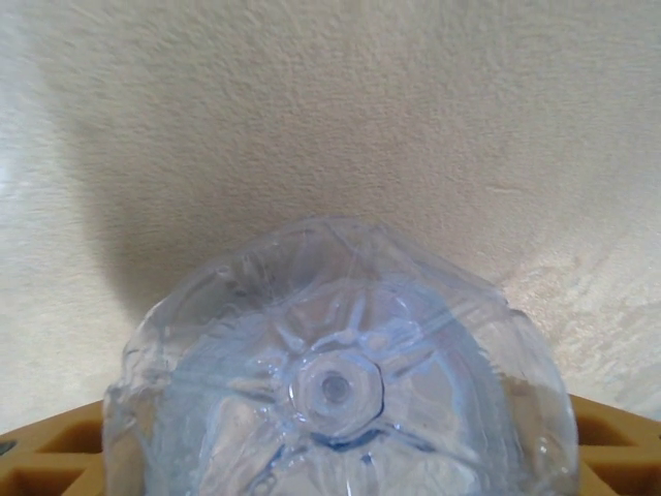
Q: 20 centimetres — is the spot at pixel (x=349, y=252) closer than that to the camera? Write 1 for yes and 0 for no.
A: 1
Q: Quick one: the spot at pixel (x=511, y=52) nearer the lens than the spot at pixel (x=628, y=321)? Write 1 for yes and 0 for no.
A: 1
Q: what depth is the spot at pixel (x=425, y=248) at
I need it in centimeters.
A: about 10.0 centimetres
